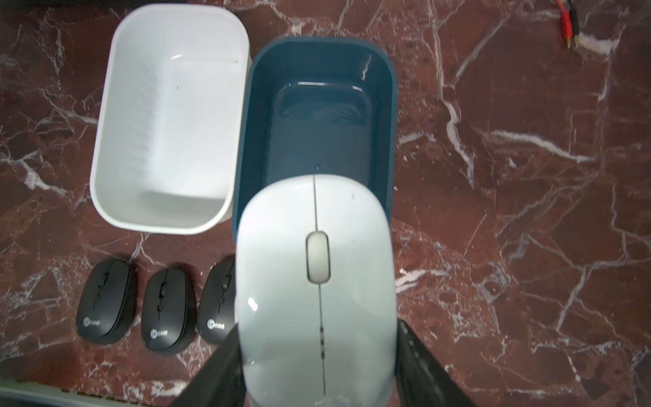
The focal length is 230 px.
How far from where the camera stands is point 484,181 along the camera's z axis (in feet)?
0.983

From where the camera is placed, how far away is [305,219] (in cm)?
8.0

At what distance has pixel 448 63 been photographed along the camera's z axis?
1.035 ft

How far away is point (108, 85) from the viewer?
26.3cm

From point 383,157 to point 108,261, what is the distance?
0.371 metres

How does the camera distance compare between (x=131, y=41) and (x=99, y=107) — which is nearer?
(x=131, y=41)

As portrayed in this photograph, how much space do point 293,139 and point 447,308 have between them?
0.284 meters

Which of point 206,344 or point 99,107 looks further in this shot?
point 99,107

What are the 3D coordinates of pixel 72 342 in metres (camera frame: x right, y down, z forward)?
(-0.333, 0.177, 0.306)

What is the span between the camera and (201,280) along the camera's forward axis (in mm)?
305

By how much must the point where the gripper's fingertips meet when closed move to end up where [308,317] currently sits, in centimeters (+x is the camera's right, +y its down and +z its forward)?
(-0.5, -1.4, -1.8)

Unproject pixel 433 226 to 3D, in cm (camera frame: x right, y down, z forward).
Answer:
(14.7, 3.0, 29.7)

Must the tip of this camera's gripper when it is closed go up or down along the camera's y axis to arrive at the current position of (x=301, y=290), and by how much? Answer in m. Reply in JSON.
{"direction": "up", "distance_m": 0.022}

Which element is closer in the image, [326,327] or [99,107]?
[326,327]

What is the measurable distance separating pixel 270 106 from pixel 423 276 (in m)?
0.289

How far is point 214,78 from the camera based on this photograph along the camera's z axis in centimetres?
32.5

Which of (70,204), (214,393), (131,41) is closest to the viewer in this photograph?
(214,393)

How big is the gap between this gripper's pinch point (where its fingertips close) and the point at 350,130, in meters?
0.257

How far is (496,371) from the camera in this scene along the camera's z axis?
279 millimetres

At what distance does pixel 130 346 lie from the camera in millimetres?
302

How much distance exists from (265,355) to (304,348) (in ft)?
0.044

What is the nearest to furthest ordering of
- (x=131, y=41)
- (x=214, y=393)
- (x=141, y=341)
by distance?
(x=214, y=393) → (x=131, y=41) → (x=141, y=341)

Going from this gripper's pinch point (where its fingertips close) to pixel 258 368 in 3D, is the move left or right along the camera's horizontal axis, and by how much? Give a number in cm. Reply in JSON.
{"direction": "left", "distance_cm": 2.2}

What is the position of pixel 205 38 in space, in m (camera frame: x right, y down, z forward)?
(-0.151, -0.199, 0.300)

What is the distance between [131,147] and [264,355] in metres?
0.330

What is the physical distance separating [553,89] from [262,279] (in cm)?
43.7

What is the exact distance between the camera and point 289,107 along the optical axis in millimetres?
312
